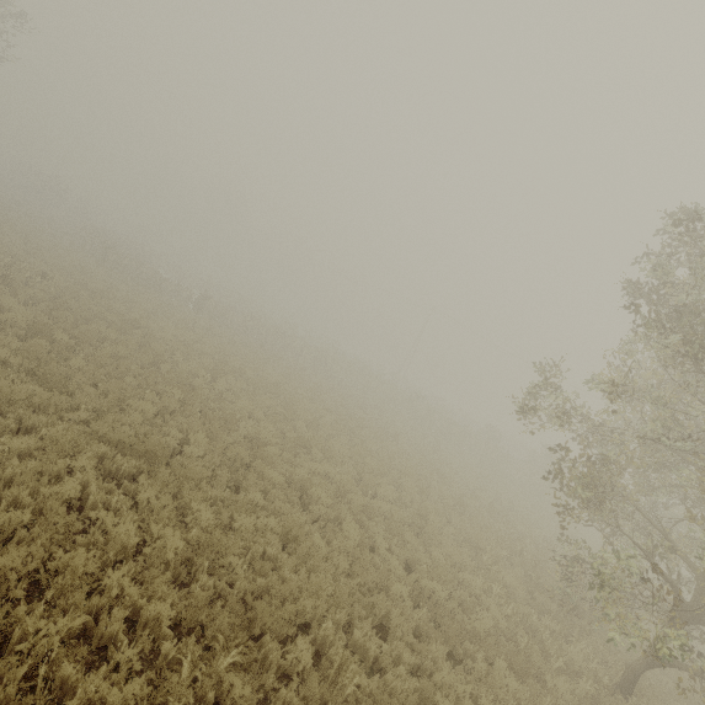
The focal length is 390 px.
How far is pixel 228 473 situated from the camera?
10068mm

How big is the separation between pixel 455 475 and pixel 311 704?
56.4 feet

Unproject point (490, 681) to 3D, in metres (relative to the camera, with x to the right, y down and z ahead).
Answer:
(2.47, 5.88, 7.11)

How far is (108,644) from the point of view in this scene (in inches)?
196

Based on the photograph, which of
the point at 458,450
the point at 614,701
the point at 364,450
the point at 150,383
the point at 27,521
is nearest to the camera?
the point at 27,521

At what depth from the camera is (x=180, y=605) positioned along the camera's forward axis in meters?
5.49

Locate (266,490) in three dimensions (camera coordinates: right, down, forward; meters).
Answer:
(-2.17, 3.47, 10.01)

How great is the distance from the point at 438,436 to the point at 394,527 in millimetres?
20030

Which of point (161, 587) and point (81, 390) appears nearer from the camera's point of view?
point (161, 587)

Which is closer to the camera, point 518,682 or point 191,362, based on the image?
point 518,682

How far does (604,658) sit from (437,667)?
594cm

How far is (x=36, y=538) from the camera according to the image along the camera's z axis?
5.50m

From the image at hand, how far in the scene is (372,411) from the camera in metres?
25.3

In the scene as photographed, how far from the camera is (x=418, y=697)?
6.31 meters

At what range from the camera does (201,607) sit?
19.1 ft

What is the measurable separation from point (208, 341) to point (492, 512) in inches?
626

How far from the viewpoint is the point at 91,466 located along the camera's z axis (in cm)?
742

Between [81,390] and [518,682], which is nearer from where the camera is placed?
[518,682]

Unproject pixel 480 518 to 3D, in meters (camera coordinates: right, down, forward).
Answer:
(5.19, 6.74, 16.01)

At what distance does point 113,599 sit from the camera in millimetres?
5376

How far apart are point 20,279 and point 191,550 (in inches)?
529

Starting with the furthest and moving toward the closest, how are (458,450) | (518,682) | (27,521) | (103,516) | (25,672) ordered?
(458,450)
(518,682)
(103,516)
(27,521)
(25,672)
